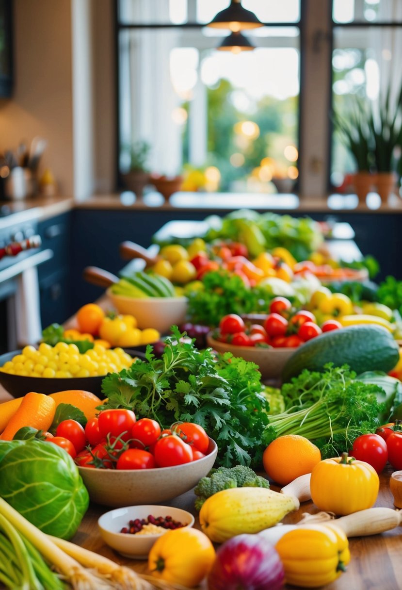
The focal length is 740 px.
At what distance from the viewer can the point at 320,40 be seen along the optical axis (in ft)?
20.1

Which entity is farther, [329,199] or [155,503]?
[329,199]

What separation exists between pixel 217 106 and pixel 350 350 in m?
6.07

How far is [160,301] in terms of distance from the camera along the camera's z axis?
7.97ft

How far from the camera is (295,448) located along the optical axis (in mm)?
1361

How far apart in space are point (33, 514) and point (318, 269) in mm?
2306

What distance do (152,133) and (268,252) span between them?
2966 millimetres

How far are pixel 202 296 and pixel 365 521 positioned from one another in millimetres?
1297

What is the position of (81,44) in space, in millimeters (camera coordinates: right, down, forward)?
(-955, -1998, 5887)

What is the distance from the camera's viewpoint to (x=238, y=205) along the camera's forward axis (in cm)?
591

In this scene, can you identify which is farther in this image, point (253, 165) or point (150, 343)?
point (253, 165)

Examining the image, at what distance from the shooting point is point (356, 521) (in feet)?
3.81

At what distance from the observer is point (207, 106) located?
728 centimetres

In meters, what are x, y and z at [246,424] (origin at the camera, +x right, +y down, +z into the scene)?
(0.08, 0.24, 1.38)

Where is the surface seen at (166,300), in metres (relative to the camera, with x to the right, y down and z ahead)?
(-0.12, 0.02, 2.44)

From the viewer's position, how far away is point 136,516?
1145mm

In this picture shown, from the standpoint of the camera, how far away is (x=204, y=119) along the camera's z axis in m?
6.54

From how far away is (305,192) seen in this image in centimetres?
638

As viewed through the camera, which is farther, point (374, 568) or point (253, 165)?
point (253, 165)

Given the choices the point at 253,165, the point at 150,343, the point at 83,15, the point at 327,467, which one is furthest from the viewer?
the point at 253,165

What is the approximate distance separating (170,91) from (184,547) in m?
5.72

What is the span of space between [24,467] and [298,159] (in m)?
5.56

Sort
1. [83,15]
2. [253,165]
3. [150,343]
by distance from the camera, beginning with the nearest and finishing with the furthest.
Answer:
[150,343], [83,15], [253,165]
